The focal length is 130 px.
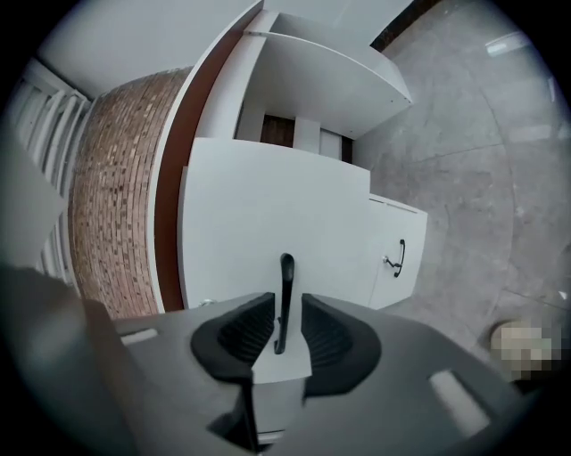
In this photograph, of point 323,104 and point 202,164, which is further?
point 323,104

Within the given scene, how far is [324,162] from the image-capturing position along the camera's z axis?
0.392 feet

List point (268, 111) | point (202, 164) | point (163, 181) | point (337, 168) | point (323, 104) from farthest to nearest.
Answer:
point (268, 111)
point (323, 104)
point (163, 181)
point (337, 168)
point (202, 164)

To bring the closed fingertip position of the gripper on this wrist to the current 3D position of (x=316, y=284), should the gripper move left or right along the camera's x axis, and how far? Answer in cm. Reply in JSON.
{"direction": "right", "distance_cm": 3.7}

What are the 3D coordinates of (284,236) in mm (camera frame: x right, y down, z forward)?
(-2, 8, 117)

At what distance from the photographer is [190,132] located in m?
0.190

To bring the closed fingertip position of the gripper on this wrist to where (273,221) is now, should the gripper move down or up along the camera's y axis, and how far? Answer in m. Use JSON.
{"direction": "up", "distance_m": 0.058}

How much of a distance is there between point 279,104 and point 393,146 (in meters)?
0.622

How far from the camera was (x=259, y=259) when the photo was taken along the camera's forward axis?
114 millimetres

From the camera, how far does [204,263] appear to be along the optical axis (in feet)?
0.341

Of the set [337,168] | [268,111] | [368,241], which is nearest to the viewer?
[337,168]

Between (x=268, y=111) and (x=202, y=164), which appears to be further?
(x=268, y=111)

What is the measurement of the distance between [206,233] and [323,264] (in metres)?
0.110

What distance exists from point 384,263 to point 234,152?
0.420 meters

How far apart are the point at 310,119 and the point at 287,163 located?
807mm

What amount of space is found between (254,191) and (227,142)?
5.0cm

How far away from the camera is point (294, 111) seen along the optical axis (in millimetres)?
608

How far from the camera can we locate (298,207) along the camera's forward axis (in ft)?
0.386

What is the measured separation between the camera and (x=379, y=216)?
0.302m

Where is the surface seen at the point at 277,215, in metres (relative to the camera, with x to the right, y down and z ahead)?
(-0.007, -0.010, 0.114)

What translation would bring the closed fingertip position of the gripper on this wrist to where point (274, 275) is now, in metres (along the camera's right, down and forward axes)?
(-0.004, -0.009, 0.011)

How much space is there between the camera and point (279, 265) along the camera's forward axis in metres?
0.117

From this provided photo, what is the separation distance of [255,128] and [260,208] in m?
0.739

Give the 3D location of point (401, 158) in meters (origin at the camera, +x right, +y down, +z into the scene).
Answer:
(0.536, -0.319, 0.475)

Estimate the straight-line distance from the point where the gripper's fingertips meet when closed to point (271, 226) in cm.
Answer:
5.4

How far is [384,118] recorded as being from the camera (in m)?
0.503
